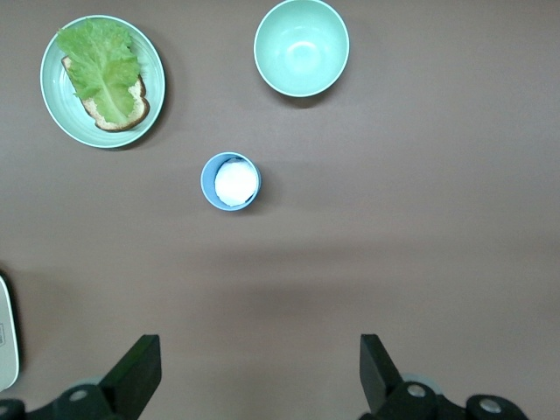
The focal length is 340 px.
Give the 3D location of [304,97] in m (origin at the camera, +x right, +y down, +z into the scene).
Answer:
(0.034, -0.184, 0.536)

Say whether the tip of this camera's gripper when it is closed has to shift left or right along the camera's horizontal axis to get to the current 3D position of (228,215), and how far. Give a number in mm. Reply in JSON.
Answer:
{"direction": "left", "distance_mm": 80}

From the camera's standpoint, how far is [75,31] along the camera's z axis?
51.2cm

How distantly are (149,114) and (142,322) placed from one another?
1.180 ft

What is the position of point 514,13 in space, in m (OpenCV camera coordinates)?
(0.347, -0.300, 0.504)

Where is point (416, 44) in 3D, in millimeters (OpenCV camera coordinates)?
(205, -261, 517)

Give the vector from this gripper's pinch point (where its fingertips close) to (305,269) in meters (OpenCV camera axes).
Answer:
(0.049, 0.032, 0.407)

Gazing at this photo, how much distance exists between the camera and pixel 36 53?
21.68 inches

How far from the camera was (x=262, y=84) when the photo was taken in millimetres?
538

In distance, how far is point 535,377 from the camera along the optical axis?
0.57 m

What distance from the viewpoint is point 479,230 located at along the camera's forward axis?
1.793 feet

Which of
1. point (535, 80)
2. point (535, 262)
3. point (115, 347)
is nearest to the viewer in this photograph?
point (535, 80)

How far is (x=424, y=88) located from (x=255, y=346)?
50.9cm

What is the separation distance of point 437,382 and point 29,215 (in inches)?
30.16

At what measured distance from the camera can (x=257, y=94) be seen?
0.54 m

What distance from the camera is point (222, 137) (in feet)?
1.81

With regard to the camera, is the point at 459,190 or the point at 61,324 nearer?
the point at 459,190

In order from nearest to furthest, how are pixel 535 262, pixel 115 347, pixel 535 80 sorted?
pixel 535 80 < pixel 535 262 < pixel 115 347

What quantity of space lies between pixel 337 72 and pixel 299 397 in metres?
0.55

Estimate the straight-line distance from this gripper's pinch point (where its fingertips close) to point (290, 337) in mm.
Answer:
450

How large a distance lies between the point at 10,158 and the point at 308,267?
54.0 cm

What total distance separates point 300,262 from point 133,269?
291mm

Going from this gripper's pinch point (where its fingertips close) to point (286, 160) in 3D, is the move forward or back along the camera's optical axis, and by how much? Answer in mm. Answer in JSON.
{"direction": "forward", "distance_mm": 386}

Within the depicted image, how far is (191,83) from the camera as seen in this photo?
54.4cm

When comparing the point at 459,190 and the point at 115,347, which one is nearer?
the point at 459,190

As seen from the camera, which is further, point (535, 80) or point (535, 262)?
point (535, 262)

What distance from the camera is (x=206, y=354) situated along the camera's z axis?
1.970ft
